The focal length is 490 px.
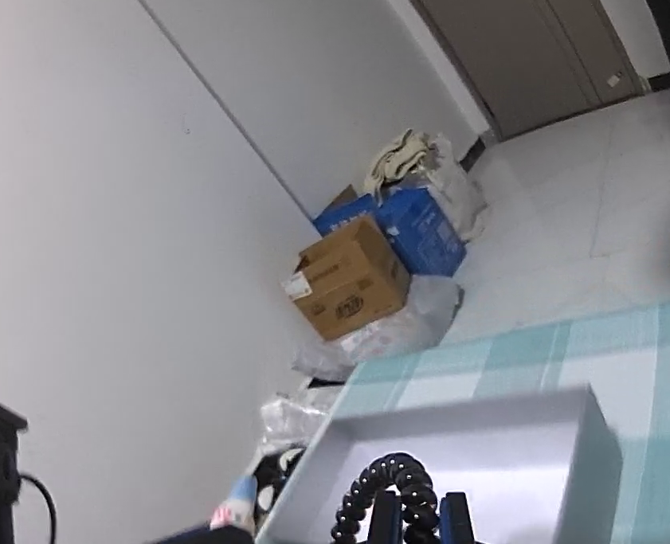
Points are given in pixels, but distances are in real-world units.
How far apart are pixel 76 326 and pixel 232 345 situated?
420mm

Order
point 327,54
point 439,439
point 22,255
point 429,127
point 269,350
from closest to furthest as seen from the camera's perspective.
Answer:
point 439,439 → point 22,255 → point 269,350 → point 327,54 → point 429,127

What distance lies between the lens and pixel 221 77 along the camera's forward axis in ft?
4.79

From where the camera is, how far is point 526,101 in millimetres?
2359

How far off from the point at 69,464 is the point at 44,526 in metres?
0.15

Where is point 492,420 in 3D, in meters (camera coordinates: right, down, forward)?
(0.086, 0.080, 0.250)

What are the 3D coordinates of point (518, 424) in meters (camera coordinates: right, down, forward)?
(0.098, 0.081, 0.242)

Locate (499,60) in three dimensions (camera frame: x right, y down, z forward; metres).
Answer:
(0.791, -1.141, 2.304)

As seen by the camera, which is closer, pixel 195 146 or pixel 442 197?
pixel 195 146

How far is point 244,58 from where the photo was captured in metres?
1.55

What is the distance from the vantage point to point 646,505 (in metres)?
0.19

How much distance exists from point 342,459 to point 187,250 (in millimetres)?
1029

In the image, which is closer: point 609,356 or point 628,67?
point 609,356

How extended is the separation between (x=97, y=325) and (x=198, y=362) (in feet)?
0.92

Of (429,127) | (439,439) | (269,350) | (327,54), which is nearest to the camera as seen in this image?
(439,439)

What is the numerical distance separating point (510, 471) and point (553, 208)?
1.45 m

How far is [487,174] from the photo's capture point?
7.246 ft

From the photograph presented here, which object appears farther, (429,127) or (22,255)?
(429,127)

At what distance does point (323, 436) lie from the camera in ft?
1.04

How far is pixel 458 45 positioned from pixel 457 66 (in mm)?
123

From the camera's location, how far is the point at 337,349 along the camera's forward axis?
1.31 meters

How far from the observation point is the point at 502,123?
250.8 centimetres

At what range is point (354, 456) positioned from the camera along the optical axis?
1.067 ft
